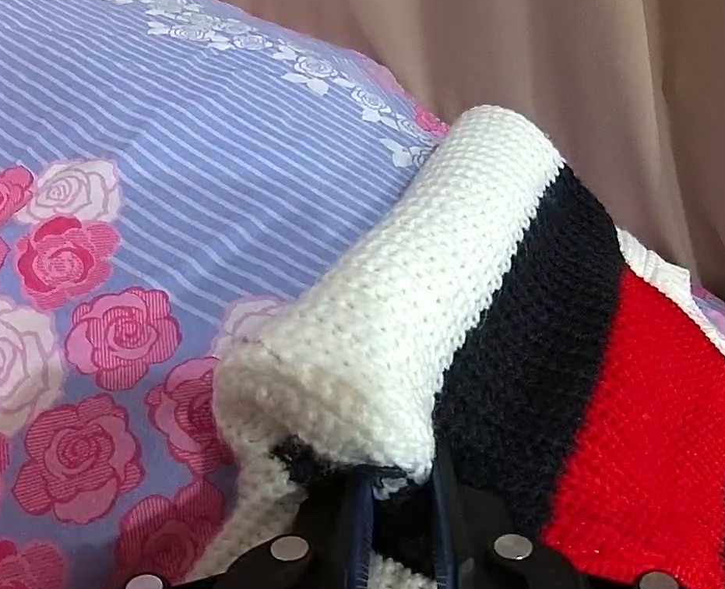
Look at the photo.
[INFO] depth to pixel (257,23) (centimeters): 25.0
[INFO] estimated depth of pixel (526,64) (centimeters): 28.9
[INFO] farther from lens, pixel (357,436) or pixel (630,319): pixel (630,319)
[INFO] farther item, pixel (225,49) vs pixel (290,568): pixel (225,49)
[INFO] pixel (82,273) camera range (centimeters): 11.0
